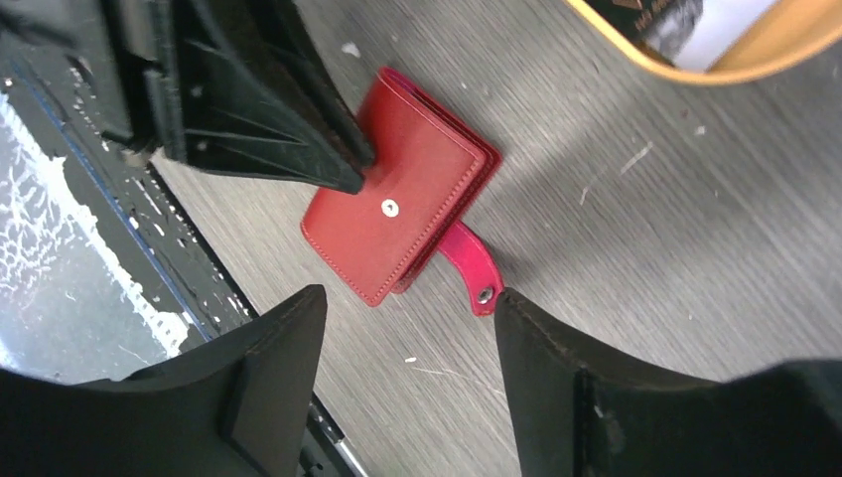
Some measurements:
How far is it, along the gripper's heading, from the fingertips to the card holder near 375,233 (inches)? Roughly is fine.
3 inches forward.
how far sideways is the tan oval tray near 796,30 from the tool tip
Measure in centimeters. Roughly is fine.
Approximately 13 centimeters right.
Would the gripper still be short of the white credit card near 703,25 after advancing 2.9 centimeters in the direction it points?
Yes.
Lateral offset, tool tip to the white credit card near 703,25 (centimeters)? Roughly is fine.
Roughly 11 centimeters right for the white credit card near 703,25.
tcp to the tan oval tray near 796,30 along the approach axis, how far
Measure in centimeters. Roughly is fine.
About 6 centimeters, forward only.
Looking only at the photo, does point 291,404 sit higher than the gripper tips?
No.
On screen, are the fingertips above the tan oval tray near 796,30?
No.
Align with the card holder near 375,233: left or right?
Left, that's it.
